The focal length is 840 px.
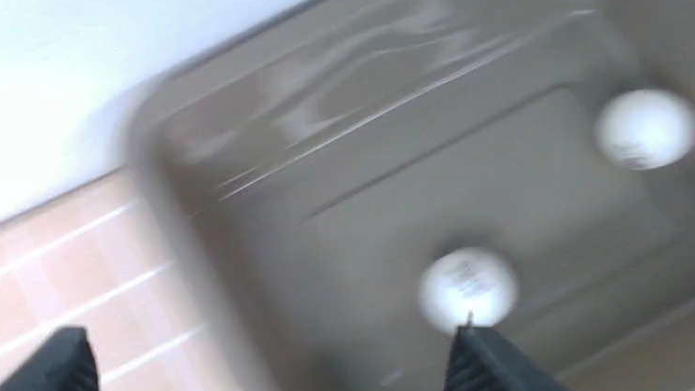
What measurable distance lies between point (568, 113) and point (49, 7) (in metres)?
0.285

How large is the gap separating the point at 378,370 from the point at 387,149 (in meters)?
0.116

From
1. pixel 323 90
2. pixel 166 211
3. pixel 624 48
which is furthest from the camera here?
pixel 624 48

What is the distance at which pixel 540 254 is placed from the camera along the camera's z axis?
44.5 cm

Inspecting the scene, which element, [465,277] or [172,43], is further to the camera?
[465,277]

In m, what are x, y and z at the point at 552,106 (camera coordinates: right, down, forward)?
(0.108, -0.047, 0.464)

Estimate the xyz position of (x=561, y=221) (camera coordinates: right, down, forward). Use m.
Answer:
(0.109, 0.013, 0.449)

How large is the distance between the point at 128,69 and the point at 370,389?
0.650 feet

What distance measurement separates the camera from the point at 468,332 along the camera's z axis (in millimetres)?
115

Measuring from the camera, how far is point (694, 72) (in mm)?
442

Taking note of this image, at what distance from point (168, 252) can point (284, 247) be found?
0.341 ft

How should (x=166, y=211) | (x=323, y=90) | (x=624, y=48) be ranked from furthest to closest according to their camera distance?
(x=624, y=48), (x=323, y=90), (x=166, y=211)

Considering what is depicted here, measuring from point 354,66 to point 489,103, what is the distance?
92mm

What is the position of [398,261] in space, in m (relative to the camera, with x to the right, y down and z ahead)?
(0.026, 0.034, 0.443)

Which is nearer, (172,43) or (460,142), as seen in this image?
(172,43)

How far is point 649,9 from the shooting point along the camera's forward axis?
448 millimetres

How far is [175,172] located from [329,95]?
0.291ft

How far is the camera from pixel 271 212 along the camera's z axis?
44.7 cm

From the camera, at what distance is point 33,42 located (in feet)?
0.973

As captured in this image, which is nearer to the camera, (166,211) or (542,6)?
(166,211)

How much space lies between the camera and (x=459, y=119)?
0.460m

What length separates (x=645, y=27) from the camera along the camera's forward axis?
18.01 inches

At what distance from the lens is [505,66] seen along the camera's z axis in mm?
468
